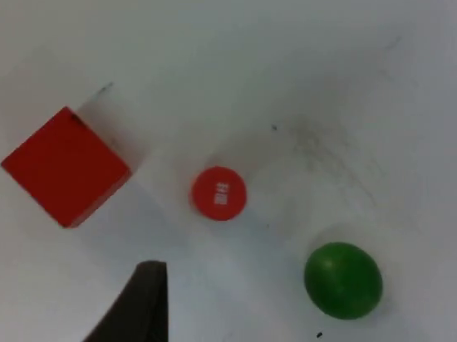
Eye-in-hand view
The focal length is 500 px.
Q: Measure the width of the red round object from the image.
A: around 2.8 centimetres
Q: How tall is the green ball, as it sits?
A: around 3.8 centimetres
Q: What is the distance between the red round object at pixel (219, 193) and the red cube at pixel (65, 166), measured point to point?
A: around 8.1 centimetres
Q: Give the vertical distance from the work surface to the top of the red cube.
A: around 5.1 centimetres
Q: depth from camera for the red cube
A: around 26.3 centimetres
